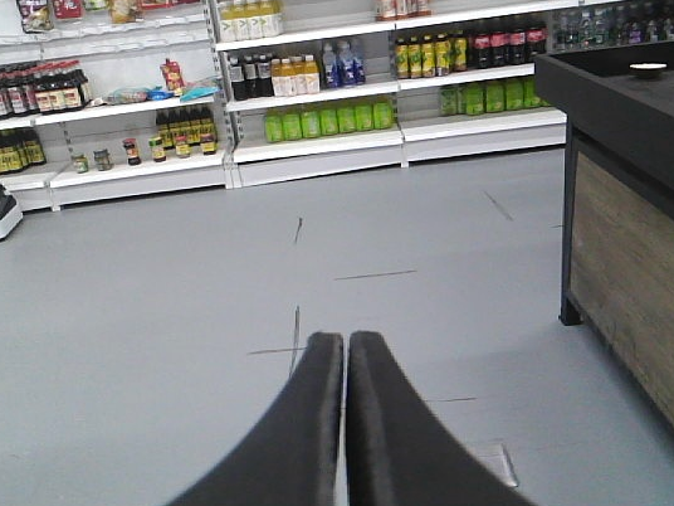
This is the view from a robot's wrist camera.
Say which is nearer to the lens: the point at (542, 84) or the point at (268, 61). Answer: The point at (542, 84)
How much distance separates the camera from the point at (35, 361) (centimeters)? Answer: 196 cm
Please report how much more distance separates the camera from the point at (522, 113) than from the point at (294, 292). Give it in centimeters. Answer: 120 cm
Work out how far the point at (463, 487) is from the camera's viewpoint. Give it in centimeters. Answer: 7 cm
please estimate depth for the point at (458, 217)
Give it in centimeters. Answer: 259 cm
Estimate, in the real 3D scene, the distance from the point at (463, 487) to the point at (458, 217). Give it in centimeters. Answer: 258 cm
